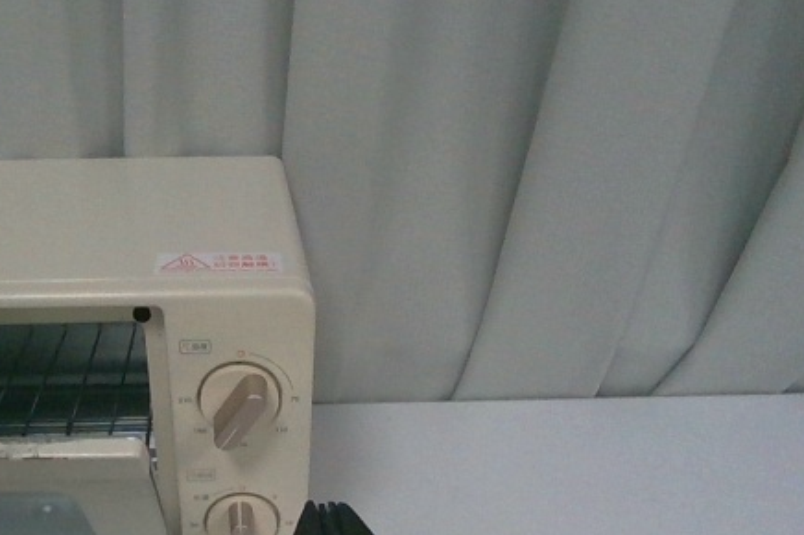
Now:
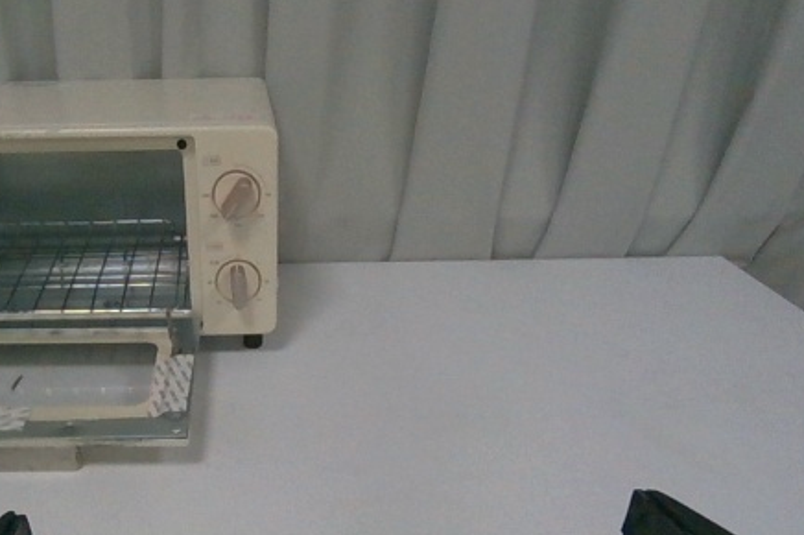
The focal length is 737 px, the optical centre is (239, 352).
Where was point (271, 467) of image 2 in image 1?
hidden
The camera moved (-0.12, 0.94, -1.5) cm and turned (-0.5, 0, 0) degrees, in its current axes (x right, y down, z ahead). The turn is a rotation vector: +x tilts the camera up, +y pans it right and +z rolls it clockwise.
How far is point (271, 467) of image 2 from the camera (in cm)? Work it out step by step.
In image 1: hidden, so can't triangulate
Depth by eye ≈ 52.7 cm
